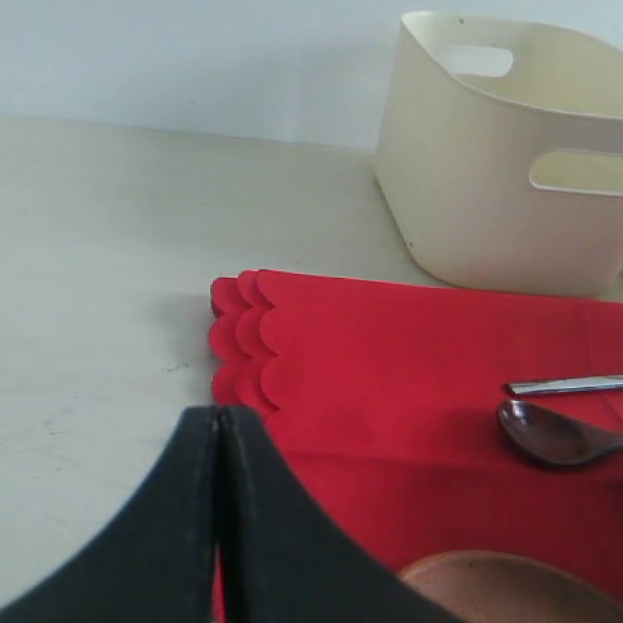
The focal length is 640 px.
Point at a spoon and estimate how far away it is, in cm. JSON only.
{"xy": [553, 438], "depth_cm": 34.6}
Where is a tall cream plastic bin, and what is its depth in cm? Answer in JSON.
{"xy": [508, 171], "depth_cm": 40.9}
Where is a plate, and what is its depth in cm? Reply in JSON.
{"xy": [484, 587], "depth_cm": 27.7}
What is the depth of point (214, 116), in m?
0.664
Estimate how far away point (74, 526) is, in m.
0.294
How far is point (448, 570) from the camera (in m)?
0.278
